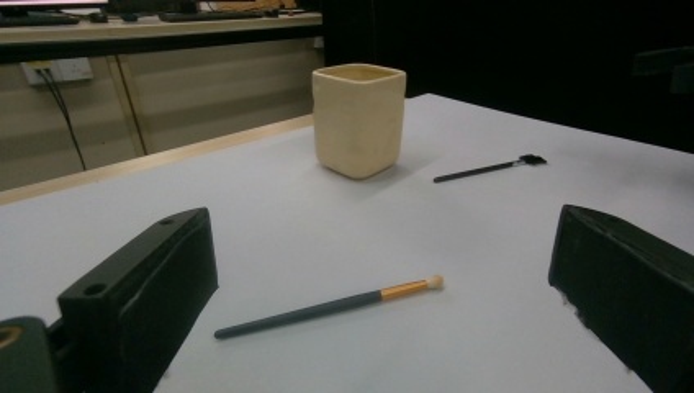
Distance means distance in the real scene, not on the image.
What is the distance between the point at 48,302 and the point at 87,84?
127.3 centimetres

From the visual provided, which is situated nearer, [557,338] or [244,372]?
[244,372]

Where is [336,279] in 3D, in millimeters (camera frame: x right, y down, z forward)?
(-7, 62, 264)

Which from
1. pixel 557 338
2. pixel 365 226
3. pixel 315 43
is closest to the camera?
pixel 557 338

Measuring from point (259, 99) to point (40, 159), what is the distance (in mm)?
870

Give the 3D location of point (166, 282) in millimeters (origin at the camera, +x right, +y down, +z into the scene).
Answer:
(-35, 17, 70)

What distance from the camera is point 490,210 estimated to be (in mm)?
348

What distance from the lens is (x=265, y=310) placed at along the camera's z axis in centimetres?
23.8

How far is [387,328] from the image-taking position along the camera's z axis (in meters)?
0.226

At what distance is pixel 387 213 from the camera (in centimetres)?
34.1

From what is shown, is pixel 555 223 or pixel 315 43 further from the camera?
pixel 315 43

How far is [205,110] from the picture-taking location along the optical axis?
153.9 cm

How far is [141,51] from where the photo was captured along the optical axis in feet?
3.177

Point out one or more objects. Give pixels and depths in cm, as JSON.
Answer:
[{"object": "orange ferrule", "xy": [403, 290], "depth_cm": 24.6}, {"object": "cream square cup", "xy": [359, 118], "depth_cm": 35.7}]

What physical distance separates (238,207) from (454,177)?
0.784 ft

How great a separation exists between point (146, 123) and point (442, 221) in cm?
141.7

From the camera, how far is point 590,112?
2.640ft

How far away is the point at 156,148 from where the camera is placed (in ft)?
4.776
